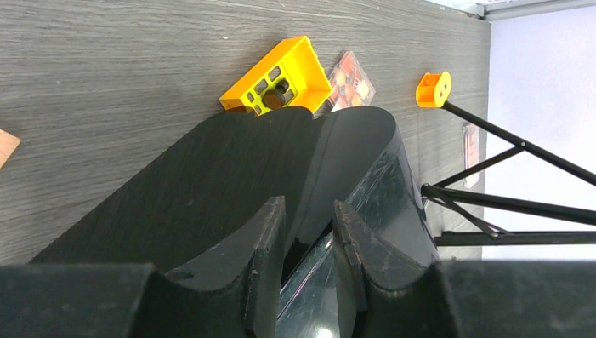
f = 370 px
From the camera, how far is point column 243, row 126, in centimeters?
27.7 cm
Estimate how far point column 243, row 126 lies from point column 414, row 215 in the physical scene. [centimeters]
14.0 cm
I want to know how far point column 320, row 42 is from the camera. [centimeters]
40.0 cm
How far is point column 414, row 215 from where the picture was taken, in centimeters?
20.9 cm
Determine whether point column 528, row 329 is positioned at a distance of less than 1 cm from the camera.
No
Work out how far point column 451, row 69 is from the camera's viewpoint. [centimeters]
64.4 cm
